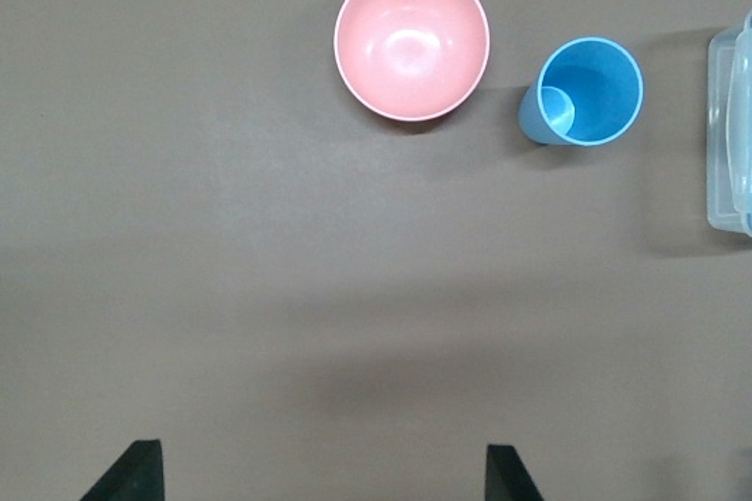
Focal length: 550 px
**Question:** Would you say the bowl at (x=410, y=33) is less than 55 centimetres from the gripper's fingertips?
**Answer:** yes

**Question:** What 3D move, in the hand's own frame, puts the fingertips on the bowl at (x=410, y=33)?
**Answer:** 5.6 centimetres to the right; 22.5 centimetres up; 37.1 centimetres forward

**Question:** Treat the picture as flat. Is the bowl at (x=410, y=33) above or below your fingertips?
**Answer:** above

